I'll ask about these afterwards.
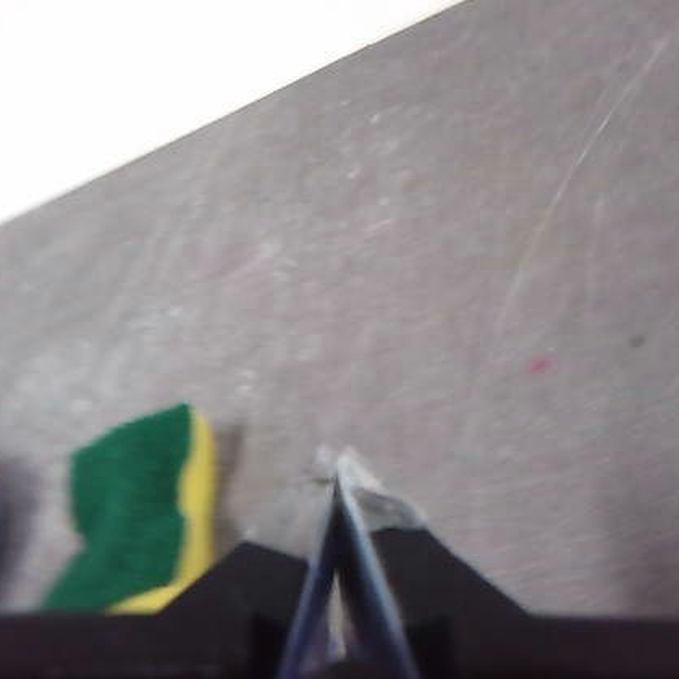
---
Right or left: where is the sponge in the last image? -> Left
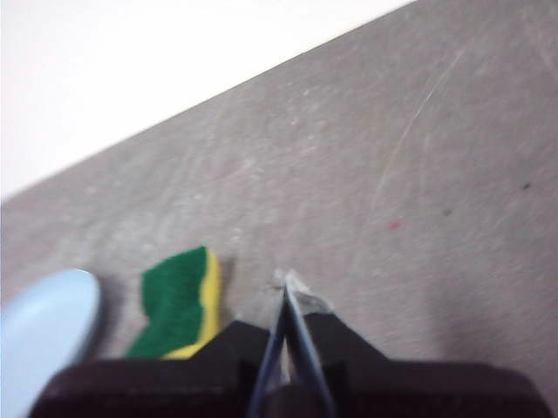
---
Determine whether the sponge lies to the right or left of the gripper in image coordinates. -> Left
